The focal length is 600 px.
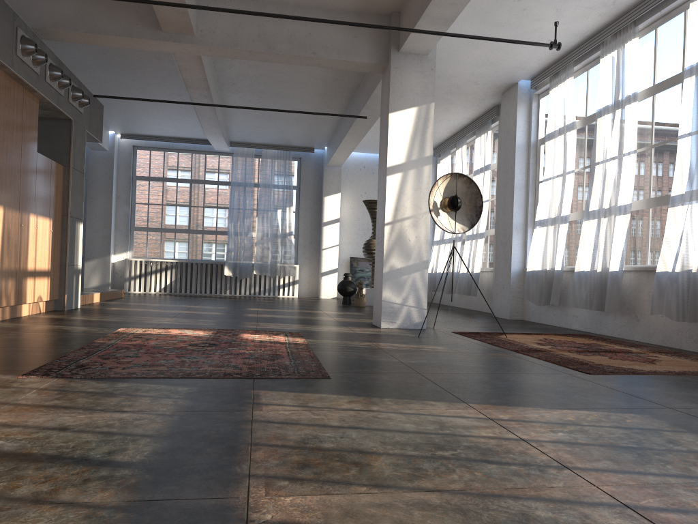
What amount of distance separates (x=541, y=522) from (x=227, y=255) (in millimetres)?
14341

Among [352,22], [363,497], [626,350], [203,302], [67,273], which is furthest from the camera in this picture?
[203,302]

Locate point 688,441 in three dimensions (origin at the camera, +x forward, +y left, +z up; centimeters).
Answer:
(256, -133, -70)

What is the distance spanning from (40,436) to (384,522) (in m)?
1.47

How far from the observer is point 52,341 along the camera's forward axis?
16.7 ft

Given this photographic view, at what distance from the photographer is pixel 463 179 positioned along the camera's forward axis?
724 centimetres

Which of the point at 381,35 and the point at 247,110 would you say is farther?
the point at 247,110

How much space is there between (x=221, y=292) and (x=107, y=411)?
13.2 metres

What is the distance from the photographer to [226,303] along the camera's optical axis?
11.7 meters

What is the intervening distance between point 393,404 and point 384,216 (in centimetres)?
477

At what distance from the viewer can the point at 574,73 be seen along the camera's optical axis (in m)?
8.92

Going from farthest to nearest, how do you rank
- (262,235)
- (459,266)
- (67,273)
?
(262,235) > (459,266) > (67,273)

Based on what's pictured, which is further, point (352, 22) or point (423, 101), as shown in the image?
point (423, 101)

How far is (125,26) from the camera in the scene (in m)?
7.13

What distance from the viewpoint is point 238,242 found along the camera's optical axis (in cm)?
1555

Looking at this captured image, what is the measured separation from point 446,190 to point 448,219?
13.7 inches

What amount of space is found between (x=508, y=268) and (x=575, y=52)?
139 inches

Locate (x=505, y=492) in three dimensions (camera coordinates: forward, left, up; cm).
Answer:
(186, -40, -67)

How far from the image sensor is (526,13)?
7498 millimetres

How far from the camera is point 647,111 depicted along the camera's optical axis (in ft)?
23.7

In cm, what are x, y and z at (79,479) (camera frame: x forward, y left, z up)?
(184, 90, -62)

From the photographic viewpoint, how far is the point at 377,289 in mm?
7896

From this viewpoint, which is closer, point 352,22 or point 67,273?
point 352,22
